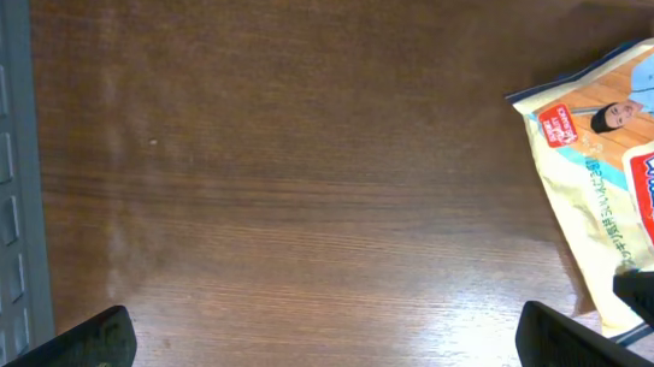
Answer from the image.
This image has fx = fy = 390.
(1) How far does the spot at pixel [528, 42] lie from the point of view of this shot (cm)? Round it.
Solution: About 27 cm
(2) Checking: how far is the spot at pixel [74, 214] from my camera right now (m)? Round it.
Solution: About 0.28 m
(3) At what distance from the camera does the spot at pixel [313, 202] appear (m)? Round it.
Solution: About 0.28 m
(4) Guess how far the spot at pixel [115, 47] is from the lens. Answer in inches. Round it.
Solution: About 10 in
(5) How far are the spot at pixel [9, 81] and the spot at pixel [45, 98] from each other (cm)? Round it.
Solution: About 2 cm
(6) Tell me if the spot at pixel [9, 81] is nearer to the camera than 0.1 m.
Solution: No
